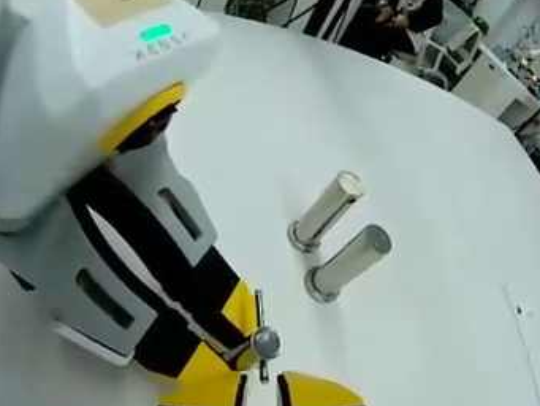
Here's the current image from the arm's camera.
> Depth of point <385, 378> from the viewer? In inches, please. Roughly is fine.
I'd say 8 in.
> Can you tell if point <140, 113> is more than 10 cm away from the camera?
No.
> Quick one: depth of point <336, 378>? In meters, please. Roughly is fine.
Looks like 0.18 m.
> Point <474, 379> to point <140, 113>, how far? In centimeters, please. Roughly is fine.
It comes to 31 cm.
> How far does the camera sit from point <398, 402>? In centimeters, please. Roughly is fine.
Point <398, 402> sits about 19 cm away.
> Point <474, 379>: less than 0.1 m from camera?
No.
